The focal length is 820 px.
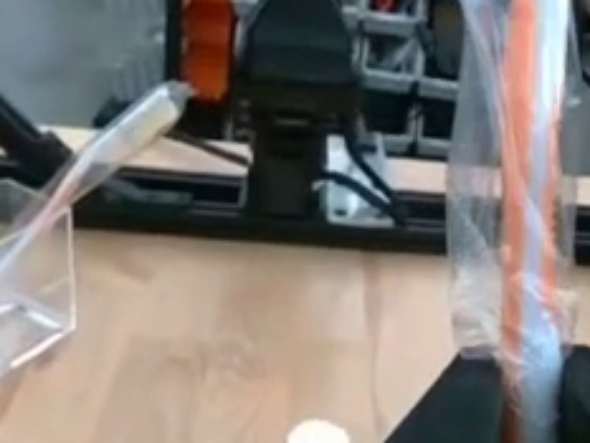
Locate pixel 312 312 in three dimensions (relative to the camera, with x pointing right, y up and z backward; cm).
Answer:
(1.4, -5.9, -53.6)

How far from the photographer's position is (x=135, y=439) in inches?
16.70

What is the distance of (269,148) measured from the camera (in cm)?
59.7

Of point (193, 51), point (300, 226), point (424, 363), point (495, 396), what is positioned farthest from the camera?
point (193, 51)

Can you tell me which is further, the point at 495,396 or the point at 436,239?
the point at 436,239

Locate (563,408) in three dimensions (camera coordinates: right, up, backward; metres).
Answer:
(0.031, -0.021, -0.089)

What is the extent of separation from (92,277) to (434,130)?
183.6 cm

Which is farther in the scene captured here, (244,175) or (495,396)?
(244,175)

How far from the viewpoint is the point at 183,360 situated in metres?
0.48

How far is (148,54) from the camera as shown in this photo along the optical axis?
282.9 cm

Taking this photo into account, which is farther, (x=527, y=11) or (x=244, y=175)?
(x=244, y=175)

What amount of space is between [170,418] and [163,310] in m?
0.10

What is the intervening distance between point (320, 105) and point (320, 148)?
4.8cm

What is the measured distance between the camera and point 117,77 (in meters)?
3.03

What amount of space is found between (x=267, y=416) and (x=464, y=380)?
366mm

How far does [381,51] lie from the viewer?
7.177 feet

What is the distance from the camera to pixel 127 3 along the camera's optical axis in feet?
9.11

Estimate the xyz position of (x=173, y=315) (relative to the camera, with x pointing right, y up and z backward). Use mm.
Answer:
(-72, -58, -525)

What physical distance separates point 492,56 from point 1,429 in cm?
38.3

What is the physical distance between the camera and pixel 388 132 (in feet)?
7.51

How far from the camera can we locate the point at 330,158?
63.4cm

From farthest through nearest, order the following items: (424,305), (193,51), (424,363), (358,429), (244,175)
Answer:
1. (193,51)
2. (244,175)
3. (424,305)
4. (424,363)
5. (358,429)

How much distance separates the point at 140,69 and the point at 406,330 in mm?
2477
